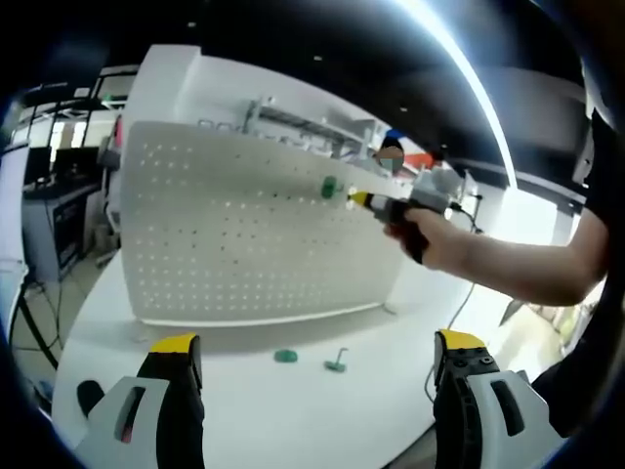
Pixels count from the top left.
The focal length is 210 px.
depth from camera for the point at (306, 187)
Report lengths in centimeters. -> The depth of the point at (306, 187) is 36.7 cm.
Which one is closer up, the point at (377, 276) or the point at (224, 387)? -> Checking the point at (377, 276) against the point at (224, 387), the one with less depth is the point at (224, 387).
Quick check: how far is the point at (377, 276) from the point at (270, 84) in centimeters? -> The actual distance between the point at (377, 276) and the point at (270, 84) is close to 283.9 cm.
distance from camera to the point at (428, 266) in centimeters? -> The distance from the camera to the point at (428, 266) comes out to 26.6 cm.
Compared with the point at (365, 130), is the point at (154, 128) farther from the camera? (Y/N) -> N
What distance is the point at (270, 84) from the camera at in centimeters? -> The estimated depth of the point at (270, 84) from the camera is 219.7 cm.
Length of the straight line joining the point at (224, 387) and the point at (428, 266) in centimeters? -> The distance of the point at (224, 387) from the point at (428, 266) is about 36.6 cm.
